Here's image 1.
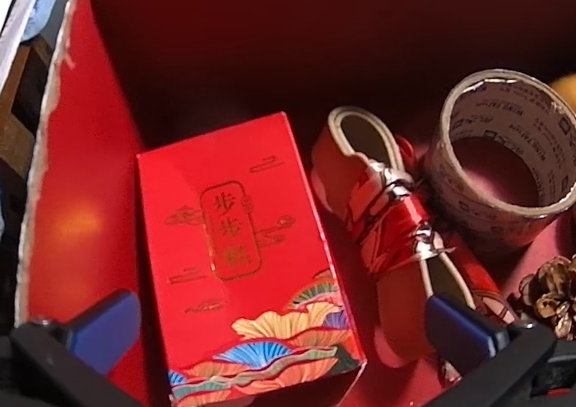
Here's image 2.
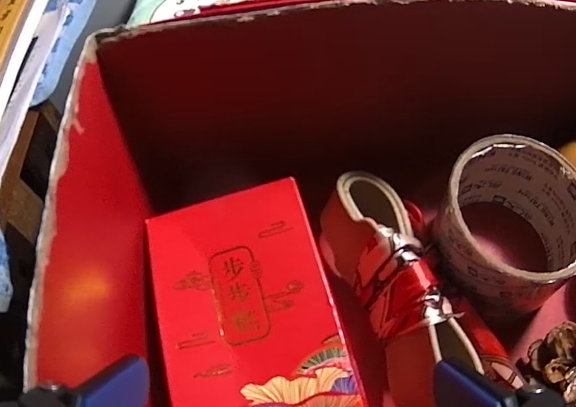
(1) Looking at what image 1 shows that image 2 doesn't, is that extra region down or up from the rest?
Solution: down
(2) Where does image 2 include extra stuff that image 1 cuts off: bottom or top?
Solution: top
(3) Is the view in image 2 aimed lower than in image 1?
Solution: no
